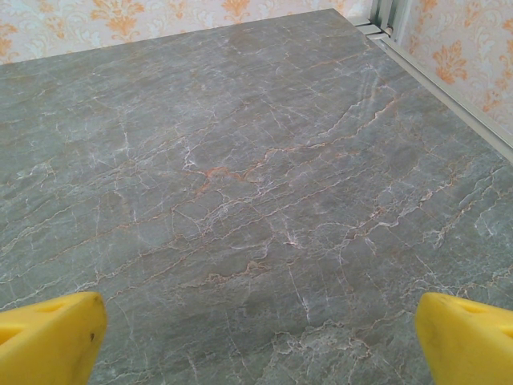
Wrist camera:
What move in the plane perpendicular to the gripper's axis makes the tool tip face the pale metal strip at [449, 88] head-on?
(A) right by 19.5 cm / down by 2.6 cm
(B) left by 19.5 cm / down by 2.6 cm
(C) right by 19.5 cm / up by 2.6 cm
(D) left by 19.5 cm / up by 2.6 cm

(C) right by 19.5 cm / up by 2.6 cm

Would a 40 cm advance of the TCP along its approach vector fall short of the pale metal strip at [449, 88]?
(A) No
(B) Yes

(A) No

